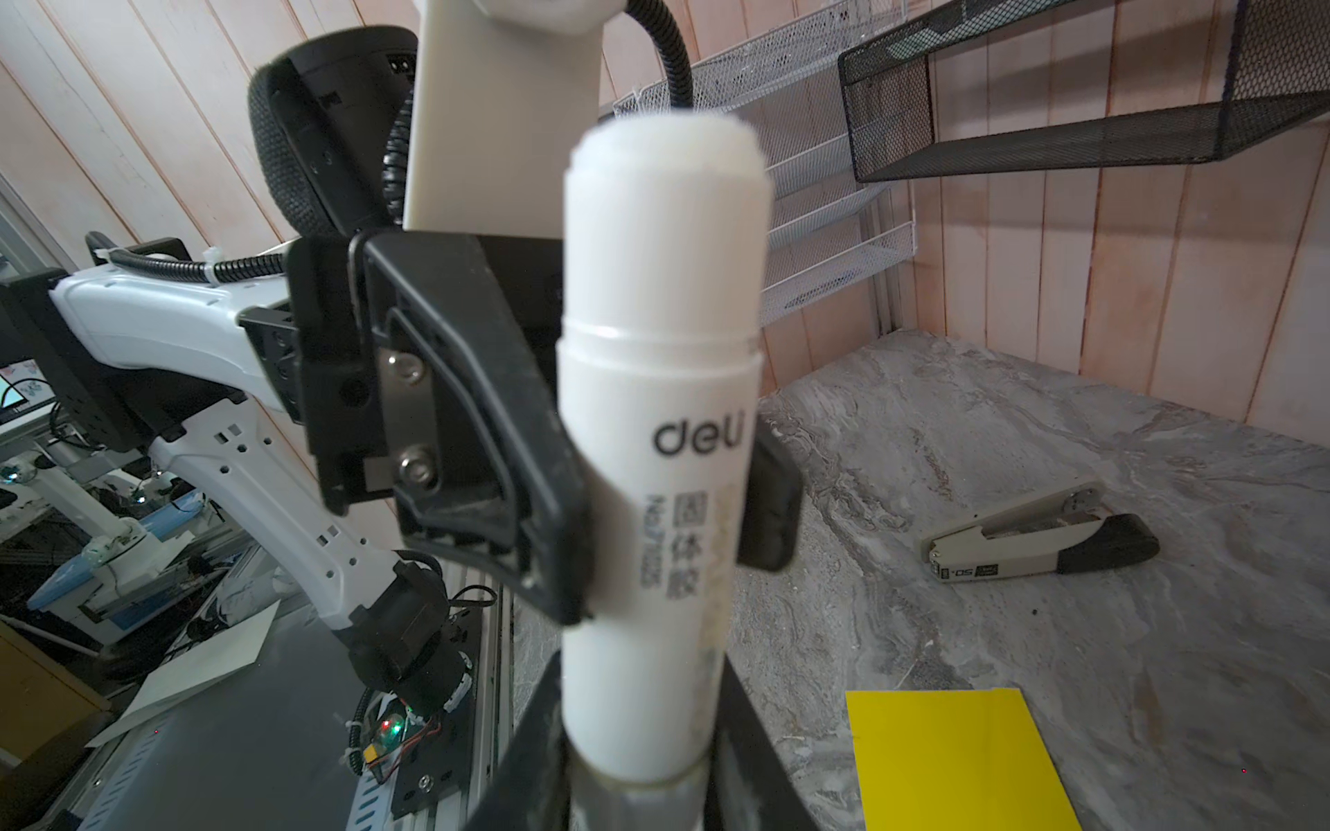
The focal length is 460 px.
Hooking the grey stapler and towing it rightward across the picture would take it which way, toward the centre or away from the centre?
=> Away from the centre.
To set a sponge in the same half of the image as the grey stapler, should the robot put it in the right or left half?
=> Right.
